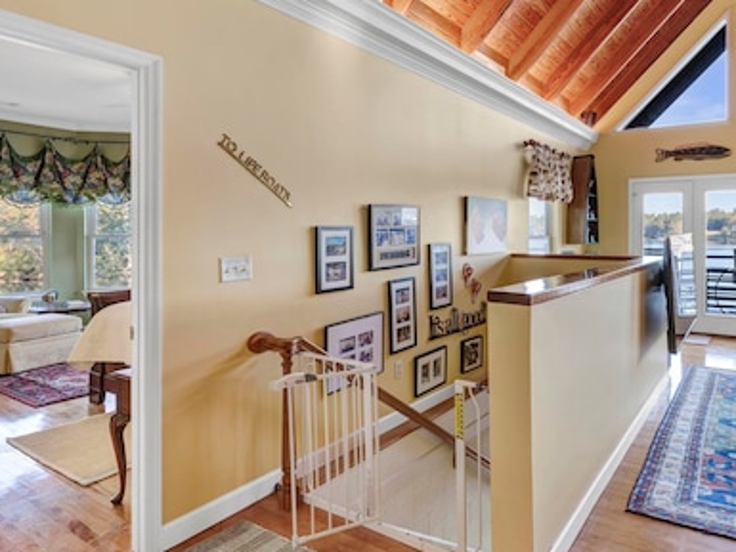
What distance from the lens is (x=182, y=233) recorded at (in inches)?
96.3

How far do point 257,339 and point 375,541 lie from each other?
1.10 m

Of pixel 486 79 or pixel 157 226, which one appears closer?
pixel 157 226

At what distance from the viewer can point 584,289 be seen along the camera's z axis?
2.20 meters

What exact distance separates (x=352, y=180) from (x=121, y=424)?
1801 mm

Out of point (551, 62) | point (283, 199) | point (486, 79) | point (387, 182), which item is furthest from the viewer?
point (551, 62)

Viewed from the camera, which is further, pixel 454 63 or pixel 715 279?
pixel 715 279

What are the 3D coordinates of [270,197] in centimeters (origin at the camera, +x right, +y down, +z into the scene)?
(-48, -42, 279)

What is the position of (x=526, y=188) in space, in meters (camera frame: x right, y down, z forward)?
(1.75, -0.97, 5.28)

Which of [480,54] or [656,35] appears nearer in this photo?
[480,54]

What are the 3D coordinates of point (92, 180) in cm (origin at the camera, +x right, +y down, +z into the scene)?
(-339, -126, 718)

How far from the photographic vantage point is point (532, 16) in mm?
4398

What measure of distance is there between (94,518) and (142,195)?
1.61 meters

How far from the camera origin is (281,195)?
284 cm

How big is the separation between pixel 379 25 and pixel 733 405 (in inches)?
149

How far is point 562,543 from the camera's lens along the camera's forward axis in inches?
83.5

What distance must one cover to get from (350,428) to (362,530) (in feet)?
2.70

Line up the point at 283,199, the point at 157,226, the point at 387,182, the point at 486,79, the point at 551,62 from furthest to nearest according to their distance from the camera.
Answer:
the point at 551,62 > the point at 486,79 > the point at 387,182 > the point at 283,199 > the point at 157,226

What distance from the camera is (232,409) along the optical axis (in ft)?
8.89

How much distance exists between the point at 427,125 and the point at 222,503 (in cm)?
278

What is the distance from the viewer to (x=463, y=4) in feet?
13.1

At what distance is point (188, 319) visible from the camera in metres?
2.49

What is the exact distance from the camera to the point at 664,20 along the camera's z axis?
16.5 feet
